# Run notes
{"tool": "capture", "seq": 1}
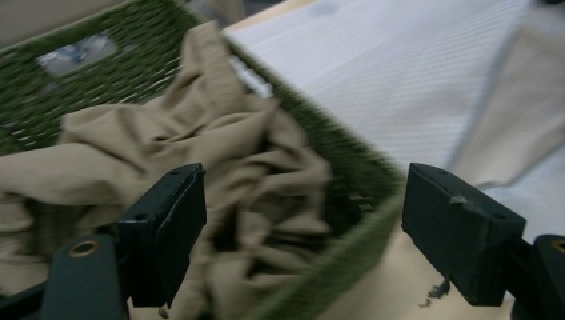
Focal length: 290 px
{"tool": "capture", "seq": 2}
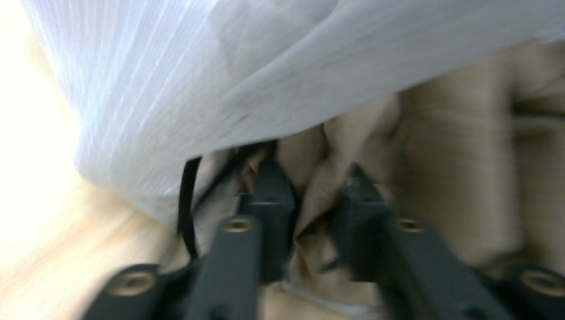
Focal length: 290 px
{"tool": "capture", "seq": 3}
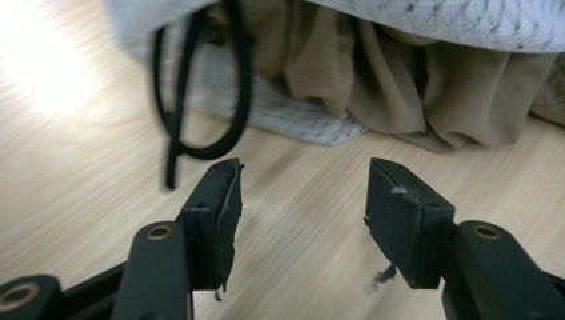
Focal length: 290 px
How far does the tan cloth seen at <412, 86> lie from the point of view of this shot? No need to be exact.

14 cm

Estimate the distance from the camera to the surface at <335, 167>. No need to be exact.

13 cm

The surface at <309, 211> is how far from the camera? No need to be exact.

12 cm

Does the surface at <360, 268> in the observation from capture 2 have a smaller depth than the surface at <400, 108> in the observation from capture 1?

yes

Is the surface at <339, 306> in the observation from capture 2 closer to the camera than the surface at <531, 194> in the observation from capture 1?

yes

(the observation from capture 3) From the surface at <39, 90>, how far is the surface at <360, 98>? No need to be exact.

16 cm

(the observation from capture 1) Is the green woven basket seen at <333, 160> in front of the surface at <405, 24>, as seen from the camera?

yes

